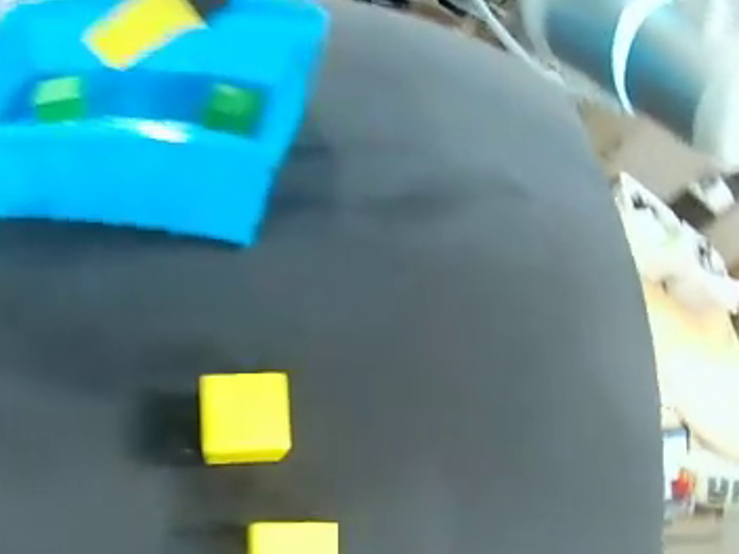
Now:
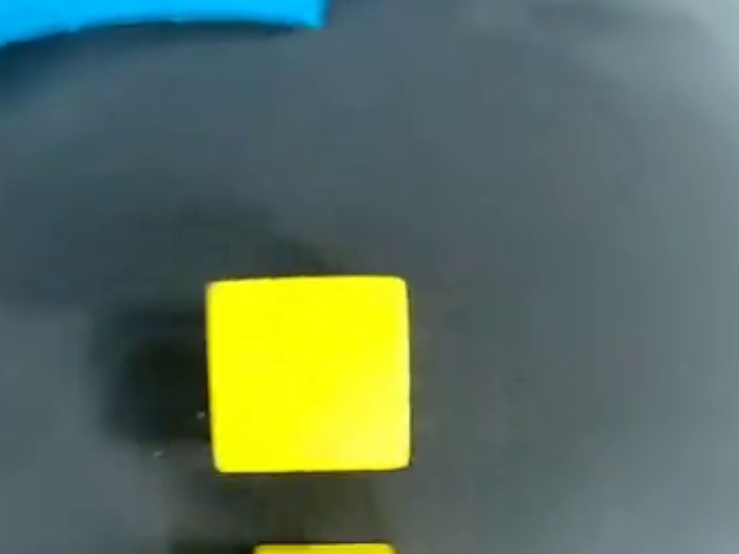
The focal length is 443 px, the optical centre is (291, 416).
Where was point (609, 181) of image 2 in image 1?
[409, 315]
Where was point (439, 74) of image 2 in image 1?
[309, 268]
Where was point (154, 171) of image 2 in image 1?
[159, 324]
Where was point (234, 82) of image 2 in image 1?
[201, 276]
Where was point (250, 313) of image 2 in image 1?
[221, 387]
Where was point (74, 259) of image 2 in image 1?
[114, 367]
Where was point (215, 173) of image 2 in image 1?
[192, 328]
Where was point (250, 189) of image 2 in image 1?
[210, 337]
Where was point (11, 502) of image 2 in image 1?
[61, 508]
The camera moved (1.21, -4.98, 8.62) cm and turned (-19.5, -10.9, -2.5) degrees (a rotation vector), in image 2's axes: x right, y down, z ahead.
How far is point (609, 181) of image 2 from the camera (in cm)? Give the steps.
In image 1: (409, 315)
Lens distortion: too large to triangulate
Depth by eye ≈ 8.8 cm
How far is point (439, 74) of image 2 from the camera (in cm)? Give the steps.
In image 1: (309, 268)
Lens distortion: too large to triangulate
Depth by eye ≈ 8.7 cm
